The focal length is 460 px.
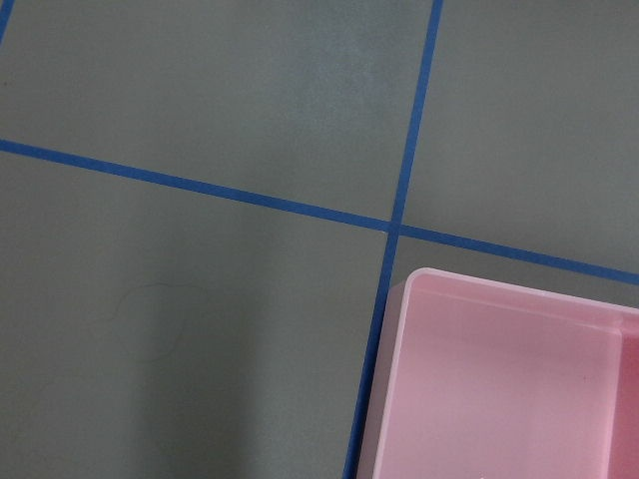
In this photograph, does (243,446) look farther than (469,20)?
No

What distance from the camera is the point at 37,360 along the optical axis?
403 mm

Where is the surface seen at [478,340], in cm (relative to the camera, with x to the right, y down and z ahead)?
(14.5, 9.4, 42.4)

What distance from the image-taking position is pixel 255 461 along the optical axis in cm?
40.3

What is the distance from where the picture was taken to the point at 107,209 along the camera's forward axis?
1.379 feet

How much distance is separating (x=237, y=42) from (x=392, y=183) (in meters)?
0.202

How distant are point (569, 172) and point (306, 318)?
291 mm

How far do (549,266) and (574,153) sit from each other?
11.6cm

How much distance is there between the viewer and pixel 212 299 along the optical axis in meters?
0.417

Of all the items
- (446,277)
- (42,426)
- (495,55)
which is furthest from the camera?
(495,55)

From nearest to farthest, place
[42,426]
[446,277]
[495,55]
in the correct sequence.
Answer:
[446,277] < [42,426] < [495,55]

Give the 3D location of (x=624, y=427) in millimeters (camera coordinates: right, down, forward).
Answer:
(272, 170, 411)

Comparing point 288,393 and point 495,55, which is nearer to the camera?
point 288,393

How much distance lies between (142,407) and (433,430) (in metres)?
0.258

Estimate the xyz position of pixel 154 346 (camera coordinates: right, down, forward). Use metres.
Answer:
(-0.148, 0.097, 0.410)

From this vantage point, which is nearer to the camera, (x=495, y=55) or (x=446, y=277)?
(x=446, y=277)

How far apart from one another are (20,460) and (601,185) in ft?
1.922

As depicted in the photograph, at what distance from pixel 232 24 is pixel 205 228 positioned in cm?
20.0

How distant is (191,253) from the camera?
1.379 feet

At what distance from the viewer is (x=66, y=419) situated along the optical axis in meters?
0.399

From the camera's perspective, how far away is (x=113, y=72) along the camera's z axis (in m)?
0.434

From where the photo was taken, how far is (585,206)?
17.53 inches

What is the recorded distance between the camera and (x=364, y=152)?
0.439m
